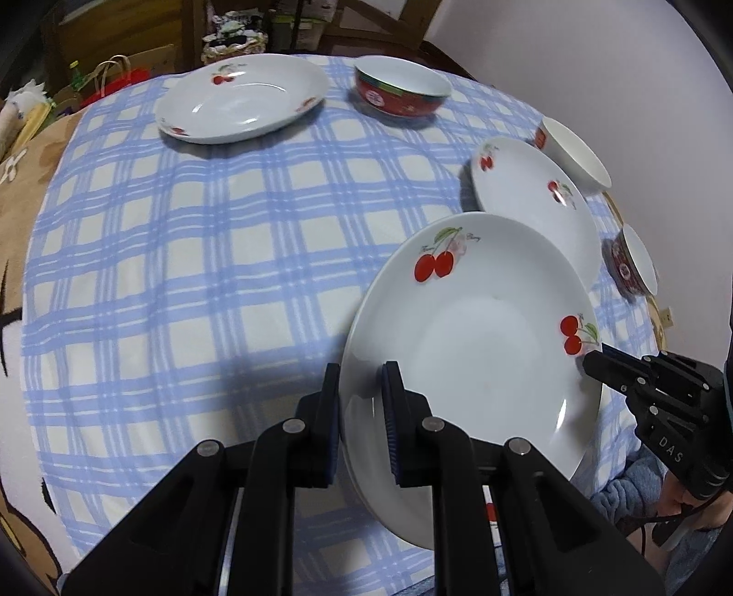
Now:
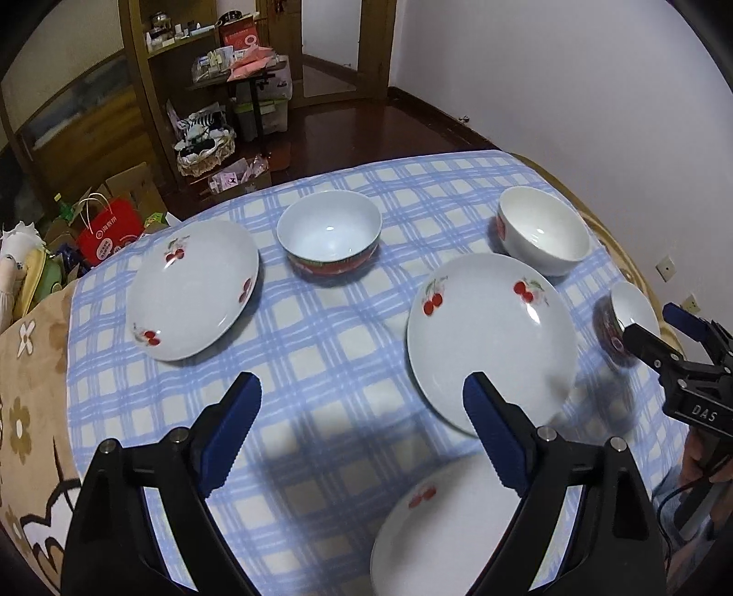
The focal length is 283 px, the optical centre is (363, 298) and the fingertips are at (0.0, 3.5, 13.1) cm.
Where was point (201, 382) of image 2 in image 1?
[232, 171]
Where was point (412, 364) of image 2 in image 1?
[474, 192]
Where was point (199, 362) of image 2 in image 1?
[234, 155]
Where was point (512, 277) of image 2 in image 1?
[547, 175]
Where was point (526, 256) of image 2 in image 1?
[560, 163]
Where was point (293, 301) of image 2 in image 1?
[356, 122]
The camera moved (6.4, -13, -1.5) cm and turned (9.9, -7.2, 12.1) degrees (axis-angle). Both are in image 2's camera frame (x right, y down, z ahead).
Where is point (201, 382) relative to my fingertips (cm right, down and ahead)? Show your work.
Match in image 1: (232, 171)
Lens distortion: too large to triangulate
Estimated depth ≈ 24.0 cm
Right of the camera ≈ -16.1 cm
Down from the camera ≈ 8.3 cm
From the fingertips = (right, down, depth) − fingertips = (-16.1, 8.3, 24.0) − (0.0, 3.5, 13.1) = (-16.1, 4.8, 10.9) cm
Would the fingertips close on that exact spot? no
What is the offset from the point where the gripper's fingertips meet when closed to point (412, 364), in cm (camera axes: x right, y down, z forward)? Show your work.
Match in image 1: (474, 192)
Lens distortion: too large to triangulate
Estimated depth ≈ 23.5 cm
Right of the camera ≈ 4.2 cm
Down from the camera ≈ 5.6 cm
From the fingertips = (right, down, depth) − fingertips = (4.2, 5.6, 23.5) − (0.0, 3.5, 13.1) = (4.2, 2.1, 10.4) cm
Would the fingertips close on that exact spot? no
